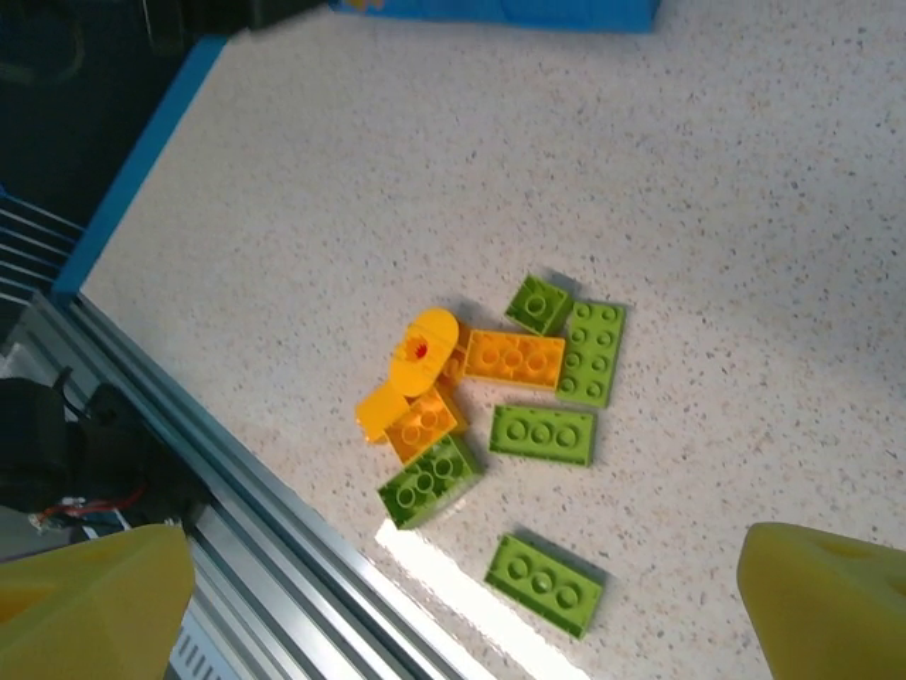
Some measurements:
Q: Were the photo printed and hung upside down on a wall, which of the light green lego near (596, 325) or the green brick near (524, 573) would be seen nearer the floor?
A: the light green lego
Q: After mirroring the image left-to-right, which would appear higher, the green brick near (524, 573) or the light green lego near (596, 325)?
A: the light green lego
